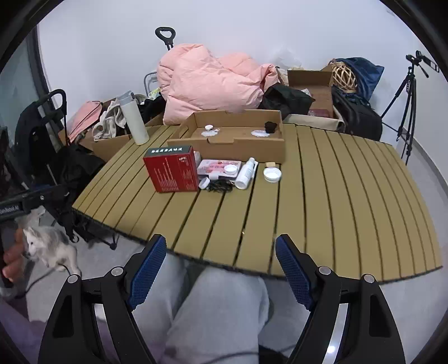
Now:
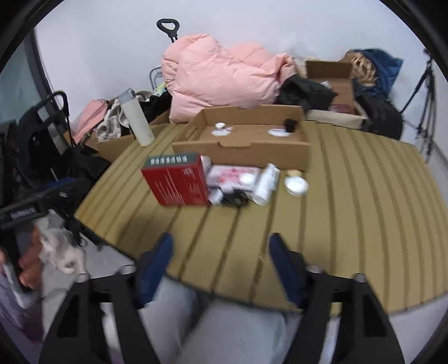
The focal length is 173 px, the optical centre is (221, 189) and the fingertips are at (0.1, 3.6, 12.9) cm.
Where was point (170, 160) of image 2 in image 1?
[168, 150]
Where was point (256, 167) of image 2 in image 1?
[239, 161]
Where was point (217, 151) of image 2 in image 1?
[206, 146]
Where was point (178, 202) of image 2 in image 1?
[172, 188]
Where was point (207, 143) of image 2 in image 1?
[198, 139]
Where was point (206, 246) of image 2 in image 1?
[196, 222]
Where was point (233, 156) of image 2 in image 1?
[220, 151]
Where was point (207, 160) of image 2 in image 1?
[197, 155]
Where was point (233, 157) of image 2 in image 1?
[219, 152]
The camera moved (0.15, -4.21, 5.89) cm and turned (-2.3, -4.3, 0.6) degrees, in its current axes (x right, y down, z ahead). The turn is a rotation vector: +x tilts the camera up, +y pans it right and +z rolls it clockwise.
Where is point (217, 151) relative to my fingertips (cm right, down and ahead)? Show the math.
In image 1: (206, 146)
Lens distortion: small
With the camera's turn undone = (206, 146) rotated by (2.3, 4.3, -0.6) degrees = (218, 139)
Parallax in y = 139 − 151 = -12 px
Pixels from centre = 139 − 189 = -50 px
Depth = (focal length × move down − pixels from centre × move ahead) / parallax = (173 × (-4.21) − (-50) × 5.89) / (-12) = (-728.33 − (-294.5)) / (-12) = -433.83 / (-12) = 36.2 cm
Right of the camera ≈ -0.7 cm
Down from the camera ≈ -8.3 cm
From the fingertips = (right, down, depth) − fingertips = (-0.7, -8.3, 36.2) − (0.1, 3.6, 12.9) = (-0.8, -11.9, 23.3) cm
Is that point where the fingertips would close? no
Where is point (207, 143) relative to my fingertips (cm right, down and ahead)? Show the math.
In image 1: (198, 139)
Lens distortion: too large to triangulate
Depth by eye ≈ 35.5 cm
Right of the camera ≈ -2.8 cm
Down from the camera ≈ -9.8 cm
From the fingertips = (right, down, depth) − fingertips = (-2.8, -9.8, 35.5) − (0.1, 3.6, 12.9) = (-2.9, -13.4, 22.6) cm
Is that point where the fingertips would close? no
